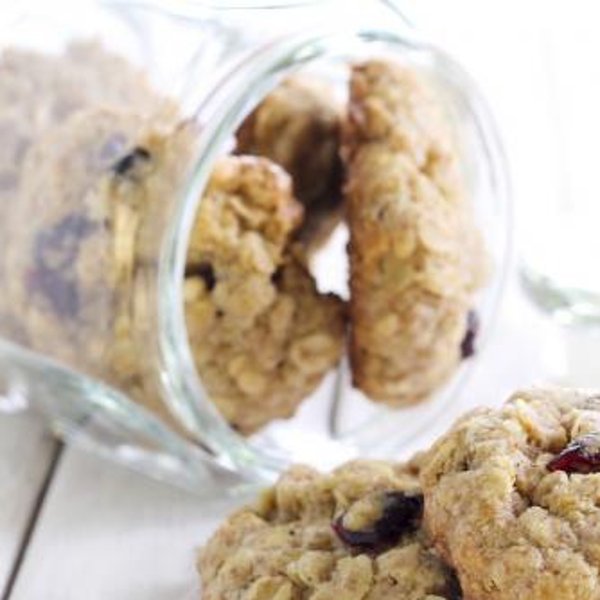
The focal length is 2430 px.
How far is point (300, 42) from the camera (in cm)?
46.4
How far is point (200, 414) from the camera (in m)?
0.47
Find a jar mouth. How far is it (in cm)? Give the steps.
Position in the image: (193, 191)
Opposite edges: (243, 475), (379, 29)
Apparent size = sqrt((379 - 243)**2 + (475 - 29)**2) = 466 px
Real size ~ 9.0 cm
Depth = focal length * real size / apparent size = 2430 * 9.0 / 466 = 46.9 cm
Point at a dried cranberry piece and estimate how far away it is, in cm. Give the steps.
Position in the image: (385, 523)
Opposite edges: (344, 541), (423, 503)
Apparent size = sqrt((423 - 344)**2 + (541 - 503)**2) = 88 px
Real size ~ 1.5 cm
Depth = focal length * real size / apparent size = 2430 * 1.5 / 88 = 41.4 cm
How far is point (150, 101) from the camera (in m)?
0.48
